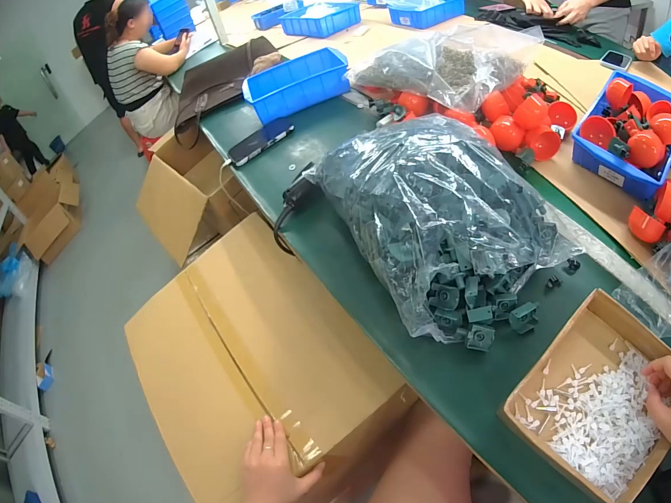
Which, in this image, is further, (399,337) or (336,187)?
(336,187)

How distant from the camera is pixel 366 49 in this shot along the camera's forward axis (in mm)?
975

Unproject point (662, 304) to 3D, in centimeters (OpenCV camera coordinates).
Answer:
(40.2, 5.9, 29.7)

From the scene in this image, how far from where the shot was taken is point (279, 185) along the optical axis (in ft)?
2.123

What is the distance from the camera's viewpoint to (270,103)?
0.751 m

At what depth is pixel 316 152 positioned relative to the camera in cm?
67.8

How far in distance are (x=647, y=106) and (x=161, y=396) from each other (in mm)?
1013

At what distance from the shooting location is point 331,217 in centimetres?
56.1

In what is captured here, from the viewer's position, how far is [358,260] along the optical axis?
50.8 centimetres

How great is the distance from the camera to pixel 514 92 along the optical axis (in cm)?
58.5

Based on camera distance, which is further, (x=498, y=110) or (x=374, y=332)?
(x=498, y=110)

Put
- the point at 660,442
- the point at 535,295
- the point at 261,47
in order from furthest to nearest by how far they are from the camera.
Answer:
1. the point at 261,47
2. the point at 535,295
3. the point at 660,442

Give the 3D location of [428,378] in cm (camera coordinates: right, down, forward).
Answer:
(10.2, 14.3, 37.2)

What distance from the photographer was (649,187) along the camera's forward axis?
390mm

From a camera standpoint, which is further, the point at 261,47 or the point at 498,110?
the point at 261,47

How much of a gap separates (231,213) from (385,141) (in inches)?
20.12

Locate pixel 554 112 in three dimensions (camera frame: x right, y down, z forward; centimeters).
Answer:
(41.0, -28.5, 55.8)

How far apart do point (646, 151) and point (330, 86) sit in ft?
2.171

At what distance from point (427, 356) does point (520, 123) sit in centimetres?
40.5

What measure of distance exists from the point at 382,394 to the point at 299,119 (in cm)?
60.3

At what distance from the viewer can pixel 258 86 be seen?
859 mm

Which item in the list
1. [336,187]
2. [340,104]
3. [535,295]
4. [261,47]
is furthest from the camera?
[261,47]

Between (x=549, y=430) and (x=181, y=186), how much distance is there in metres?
0.950
